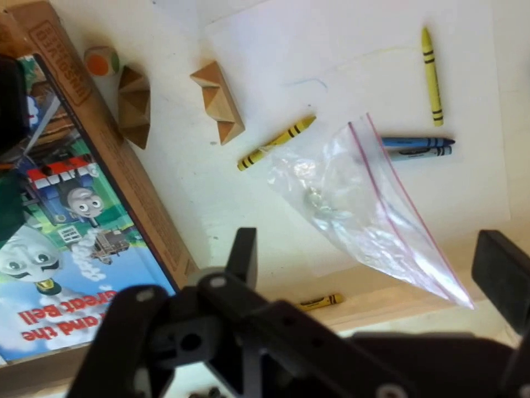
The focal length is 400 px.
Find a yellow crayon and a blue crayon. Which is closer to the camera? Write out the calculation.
Yellow crayon: at (428, 51), depth ≈ 32.7 cm
Blue crayon: at (391, 141), depth ≈ 36.8 cm
Comparison: 32.7 < 36.8
Closer to the camera: yellow crayon
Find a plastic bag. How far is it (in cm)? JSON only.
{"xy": [332, 176], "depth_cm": 38.9}
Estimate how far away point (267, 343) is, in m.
0.087
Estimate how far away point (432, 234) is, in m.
0.431
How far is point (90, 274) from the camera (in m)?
0.361
